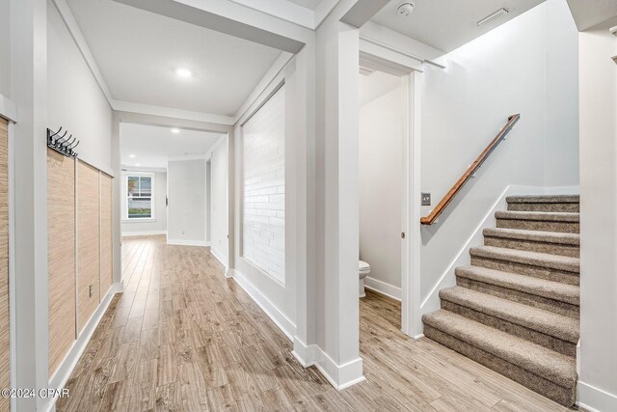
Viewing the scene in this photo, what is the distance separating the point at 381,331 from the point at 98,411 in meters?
2.03

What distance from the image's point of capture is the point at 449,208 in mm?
2486

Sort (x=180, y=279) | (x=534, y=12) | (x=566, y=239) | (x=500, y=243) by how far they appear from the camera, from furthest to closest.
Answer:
(x=180, y=279) > (x=534, y=12) > (x=500, y=243) > (x=566, y=239)

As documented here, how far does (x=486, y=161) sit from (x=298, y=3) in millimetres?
2329

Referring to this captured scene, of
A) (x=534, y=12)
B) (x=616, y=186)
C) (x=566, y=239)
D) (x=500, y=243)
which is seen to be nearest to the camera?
(x=616, y=186)

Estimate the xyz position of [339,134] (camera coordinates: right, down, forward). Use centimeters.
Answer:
(19, -44, 164)

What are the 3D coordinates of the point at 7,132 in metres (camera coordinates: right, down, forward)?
(-1.33, -0.32, 1.17)

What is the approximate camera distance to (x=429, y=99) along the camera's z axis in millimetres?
2363

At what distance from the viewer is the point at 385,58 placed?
82.9 inches

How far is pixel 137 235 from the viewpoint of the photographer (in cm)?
949

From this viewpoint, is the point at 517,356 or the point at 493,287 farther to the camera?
the point at 493,287

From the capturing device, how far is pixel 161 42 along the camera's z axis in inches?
87.7

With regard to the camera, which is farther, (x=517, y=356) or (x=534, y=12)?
(x=534, y=12)

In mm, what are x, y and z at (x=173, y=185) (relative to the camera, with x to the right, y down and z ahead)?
(-3964, -592, 7750)

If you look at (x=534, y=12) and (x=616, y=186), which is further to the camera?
(x=534, y=12)

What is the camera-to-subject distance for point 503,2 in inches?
72.1

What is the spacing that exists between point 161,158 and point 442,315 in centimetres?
818

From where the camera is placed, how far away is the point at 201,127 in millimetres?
3980

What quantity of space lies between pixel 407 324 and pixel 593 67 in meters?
2.11

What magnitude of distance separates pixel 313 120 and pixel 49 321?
2.05 m

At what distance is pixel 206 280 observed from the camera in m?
4.06

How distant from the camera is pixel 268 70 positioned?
2715 millimetres

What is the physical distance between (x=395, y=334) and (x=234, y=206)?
2881 millimetres
